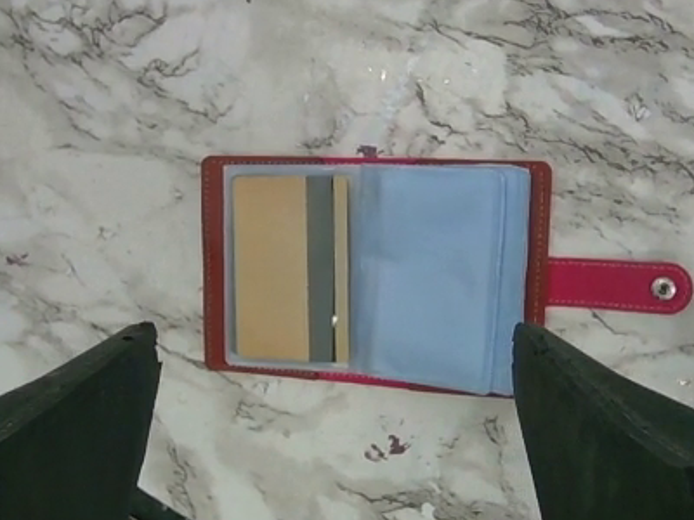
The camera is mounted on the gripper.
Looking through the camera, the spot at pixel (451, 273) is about 29.3 cm away.
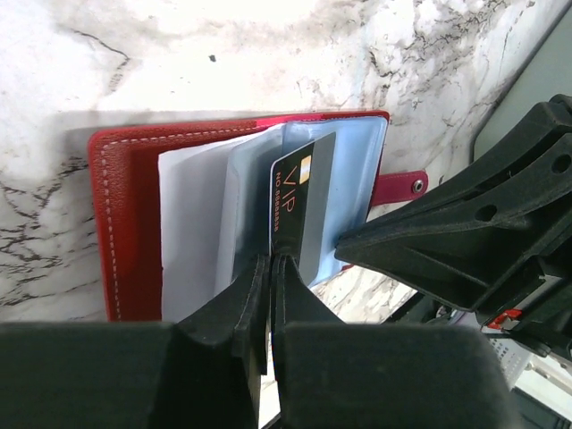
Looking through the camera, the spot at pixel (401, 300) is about 36.0 cm away.
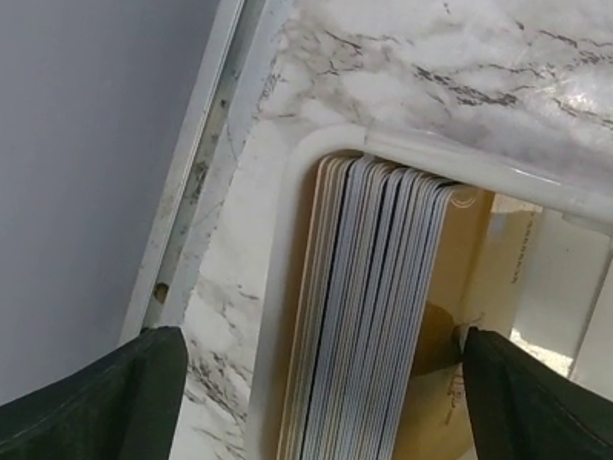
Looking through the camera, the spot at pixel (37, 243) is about 24.6 cm away.
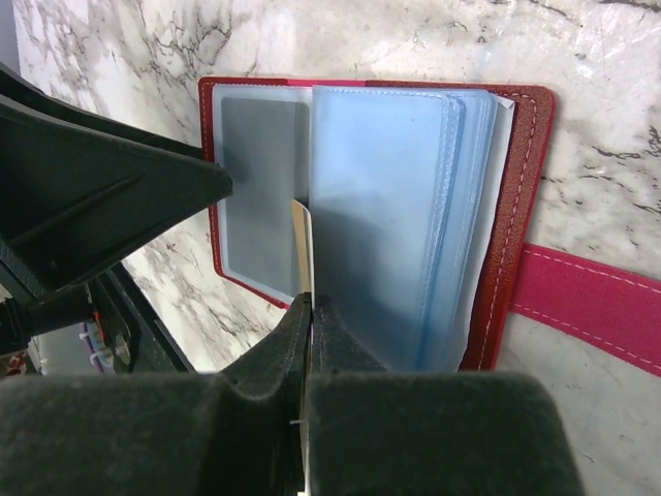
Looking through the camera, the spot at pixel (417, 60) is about 12.5 cm away.
